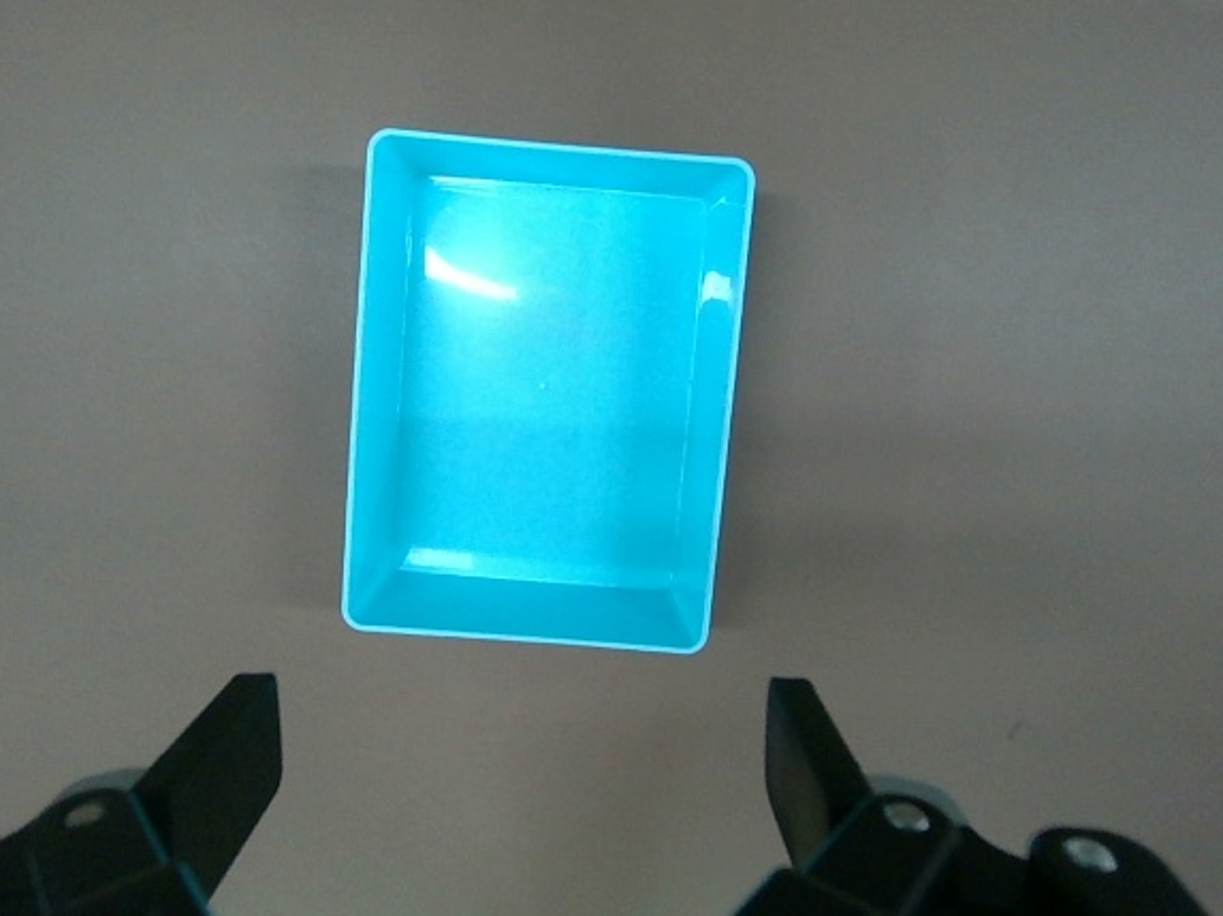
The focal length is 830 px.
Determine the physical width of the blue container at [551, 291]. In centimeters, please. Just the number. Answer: 25
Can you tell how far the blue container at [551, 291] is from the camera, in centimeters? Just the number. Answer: 62
